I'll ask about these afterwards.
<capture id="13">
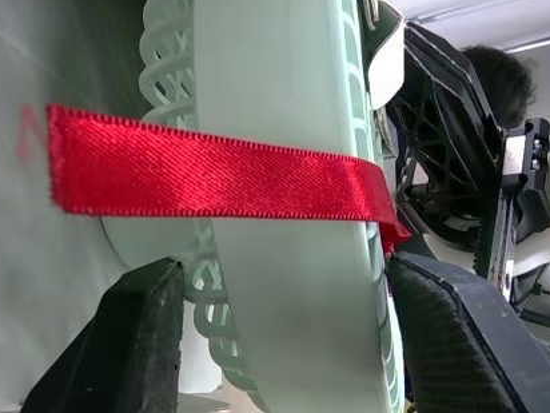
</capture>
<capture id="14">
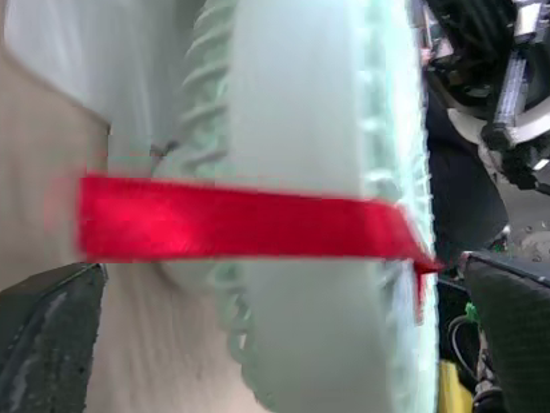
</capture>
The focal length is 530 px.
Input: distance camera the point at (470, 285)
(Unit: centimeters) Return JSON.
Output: {"value_cm": 9.6}
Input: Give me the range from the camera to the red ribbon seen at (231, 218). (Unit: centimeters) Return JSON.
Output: {"value_cm": 7.9}
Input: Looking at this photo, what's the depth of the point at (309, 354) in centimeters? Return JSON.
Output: {"value_cm": 9.4}
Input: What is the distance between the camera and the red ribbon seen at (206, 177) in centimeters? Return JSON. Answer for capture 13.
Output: {"value_cm": 7.3}
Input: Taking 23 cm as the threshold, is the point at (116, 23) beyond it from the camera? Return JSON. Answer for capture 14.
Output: {"value": false}
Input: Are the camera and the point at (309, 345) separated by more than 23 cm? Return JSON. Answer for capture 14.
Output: {"value": false}
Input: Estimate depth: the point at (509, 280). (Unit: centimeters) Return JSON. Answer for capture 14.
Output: {"value_cm": 8.5}
